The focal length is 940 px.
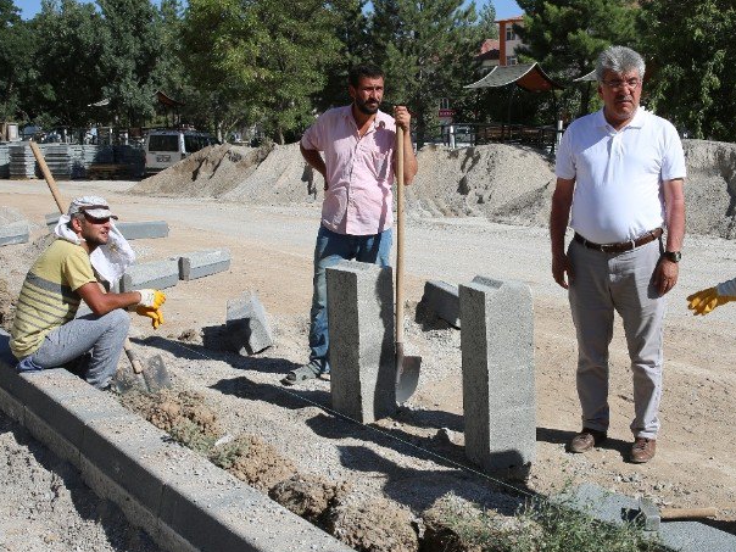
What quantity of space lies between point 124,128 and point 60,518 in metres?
42.3

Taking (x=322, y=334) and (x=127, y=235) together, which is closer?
(x=322, y=334)

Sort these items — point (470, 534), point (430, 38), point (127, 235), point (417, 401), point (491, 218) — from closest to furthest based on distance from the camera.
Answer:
point (470, 534) < point (417, 401) < point (127, 235) < point (491, 218) < point (430, 38)

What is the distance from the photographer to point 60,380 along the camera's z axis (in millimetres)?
5344

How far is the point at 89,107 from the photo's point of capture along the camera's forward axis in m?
46.7

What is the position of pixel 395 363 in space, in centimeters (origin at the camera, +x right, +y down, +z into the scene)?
(14, 46, 486)

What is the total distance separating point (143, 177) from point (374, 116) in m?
31.9

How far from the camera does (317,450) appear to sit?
14.9 feet

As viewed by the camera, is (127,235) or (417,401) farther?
(127,235)

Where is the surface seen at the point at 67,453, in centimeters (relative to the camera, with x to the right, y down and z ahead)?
(-151, 90, 492)

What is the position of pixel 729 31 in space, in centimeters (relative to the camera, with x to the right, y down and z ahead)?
(665, -452, 1673)

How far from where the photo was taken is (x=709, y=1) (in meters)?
16.5

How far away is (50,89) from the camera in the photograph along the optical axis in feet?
152

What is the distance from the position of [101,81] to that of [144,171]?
10596mm

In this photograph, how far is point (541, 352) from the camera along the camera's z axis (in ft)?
21.7

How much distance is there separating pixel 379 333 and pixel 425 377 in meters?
1.24

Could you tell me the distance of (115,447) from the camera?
4.33 m

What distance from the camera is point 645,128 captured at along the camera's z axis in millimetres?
4076

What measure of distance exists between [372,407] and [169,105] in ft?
147

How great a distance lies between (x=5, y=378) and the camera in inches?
229

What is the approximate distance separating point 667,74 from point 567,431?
14.6 metres

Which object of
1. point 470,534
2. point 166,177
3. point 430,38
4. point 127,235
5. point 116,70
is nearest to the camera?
point 470,534

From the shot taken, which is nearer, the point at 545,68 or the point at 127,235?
the point at 127,235
